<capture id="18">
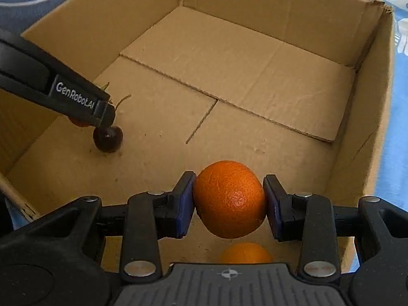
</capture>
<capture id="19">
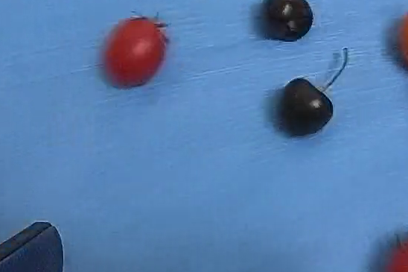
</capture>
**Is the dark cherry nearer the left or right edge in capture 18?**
Left

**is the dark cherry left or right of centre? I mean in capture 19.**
Right

